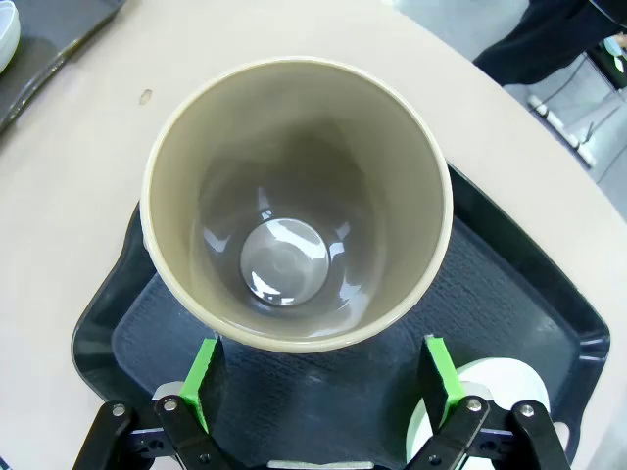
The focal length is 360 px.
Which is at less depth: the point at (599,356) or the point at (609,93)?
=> point at (599,356)
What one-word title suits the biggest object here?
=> Cup
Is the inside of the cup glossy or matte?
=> It is glossy, with bright reflections near the bottom.
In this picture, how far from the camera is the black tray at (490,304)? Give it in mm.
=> 265
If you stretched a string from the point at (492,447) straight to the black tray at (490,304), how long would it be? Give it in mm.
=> 199
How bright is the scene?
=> Bright and well lit
